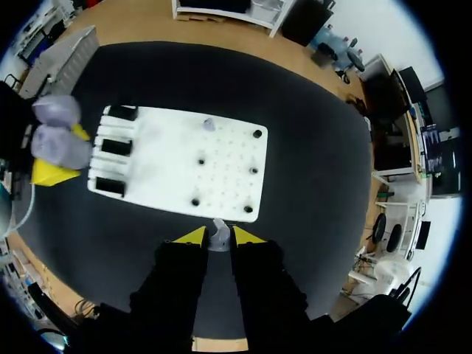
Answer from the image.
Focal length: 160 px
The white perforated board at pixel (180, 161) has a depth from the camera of 8.9 inches.
